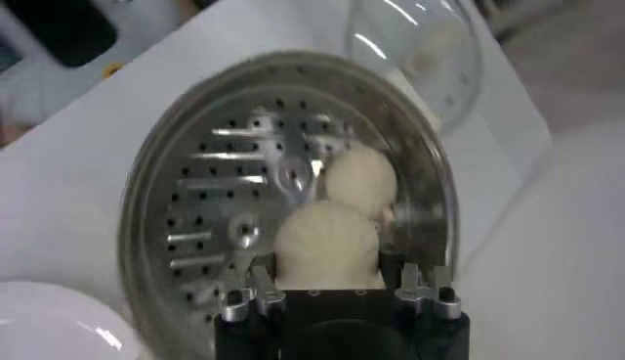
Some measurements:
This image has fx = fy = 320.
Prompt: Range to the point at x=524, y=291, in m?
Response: About 0.506 m from the camera.

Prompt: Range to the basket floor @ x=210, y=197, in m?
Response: About 0.307 m from the camera.

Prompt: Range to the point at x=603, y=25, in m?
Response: About 0.982 m from the camera.

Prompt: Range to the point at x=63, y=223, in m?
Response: About 0.385 m from the camera.

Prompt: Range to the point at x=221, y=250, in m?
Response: About 0.310 m from the camera.

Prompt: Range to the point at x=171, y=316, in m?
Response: About 0.281 m from the camera.

